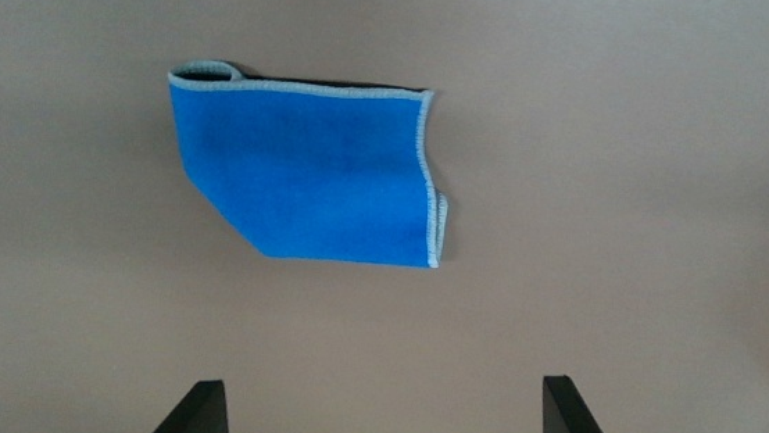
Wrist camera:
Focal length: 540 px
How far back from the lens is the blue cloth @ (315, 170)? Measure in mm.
360 millimeters

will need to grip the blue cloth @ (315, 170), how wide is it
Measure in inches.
6.7 inches

